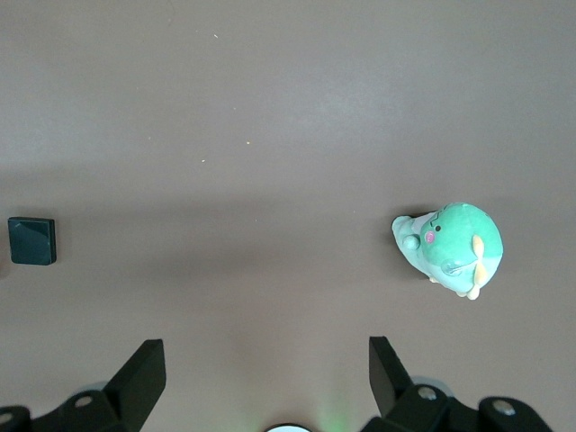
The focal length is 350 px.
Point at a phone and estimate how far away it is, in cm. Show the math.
Position in the image: (31, 241)
Endpoints: (31, 218), (31, 265)
Size in the image = 265 − 218 = 47 px
True size ≈ 8.6 cm
Distance from the camera = focal length × true size / size in the image = 350 × 8.6 / 47 = 64.0 cm
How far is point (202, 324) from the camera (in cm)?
66.0
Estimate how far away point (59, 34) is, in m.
0.559
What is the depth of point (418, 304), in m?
0.649
